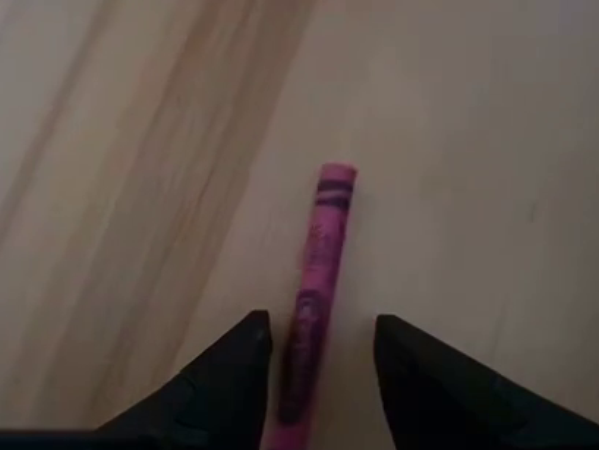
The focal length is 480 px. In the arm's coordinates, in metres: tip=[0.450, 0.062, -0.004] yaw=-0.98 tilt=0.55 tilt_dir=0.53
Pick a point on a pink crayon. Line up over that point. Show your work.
Pink crayon: at (309, 288)
Where the gripper would land: (325, 338)
Gap right in the picture ~ -0.004 m
Gap up in the picture ~ 0.011 m
Picture right, in the arm's axes = (cos(yaw), sin(yaw)) = (cos(-0.98), sin(-0.98)) = (0.557, -0.830)
Picture up, in the arm's axes = (-sin(yaw), cos(yaw)) = (0.830, 0.557)
Move = gap right * picture right + gap up * picture up = -0.004 * (0.557, -0.830) + 0.011 * (0.830, 0.557) = (0.007, 0.009) m
New position = tip + move = (0.450, 0.062) + (0.007, 0.009) = (0.457, 0.071) m
Distance to move = sqrt(0.007**2 + 0.009**2) = 0.011 m
Lined up to begin with (within 0.02 m)? 0.011 < 0.02, so yes
